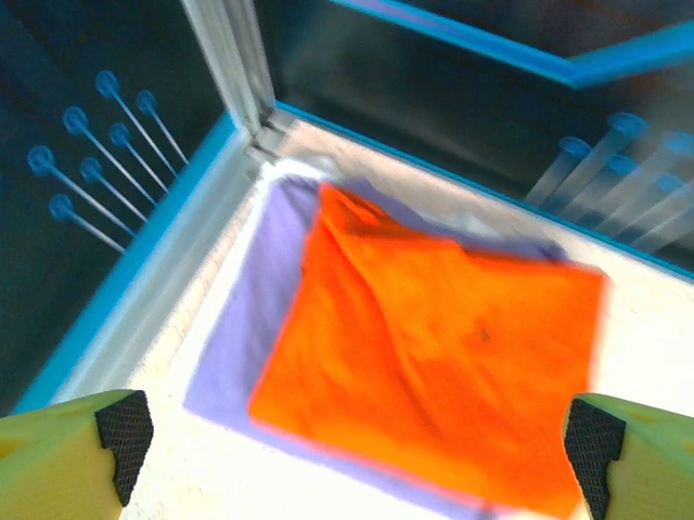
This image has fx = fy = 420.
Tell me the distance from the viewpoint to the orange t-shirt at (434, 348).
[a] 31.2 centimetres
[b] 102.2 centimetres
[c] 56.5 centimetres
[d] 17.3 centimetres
a
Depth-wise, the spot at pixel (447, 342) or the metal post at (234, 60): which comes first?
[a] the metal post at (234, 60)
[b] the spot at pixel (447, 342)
b
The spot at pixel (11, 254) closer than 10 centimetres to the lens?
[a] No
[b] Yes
a
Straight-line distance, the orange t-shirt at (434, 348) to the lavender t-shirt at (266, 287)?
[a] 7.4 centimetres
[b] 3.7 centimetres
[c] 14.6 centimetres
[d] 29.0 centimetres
c
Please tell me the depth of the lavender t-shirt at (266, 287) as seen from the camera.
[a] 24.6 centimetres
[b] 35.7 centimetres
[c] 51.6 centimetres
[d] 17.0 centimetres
b
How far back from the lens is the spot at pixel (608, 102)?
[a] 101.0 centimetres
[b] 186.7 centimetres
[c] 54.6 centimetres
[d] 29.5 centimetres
d
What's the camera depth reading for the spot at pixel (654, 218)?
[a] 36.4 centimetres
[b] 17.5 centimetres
a
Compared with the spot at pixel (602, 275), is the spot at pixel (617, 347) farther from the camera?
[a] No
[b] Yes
b
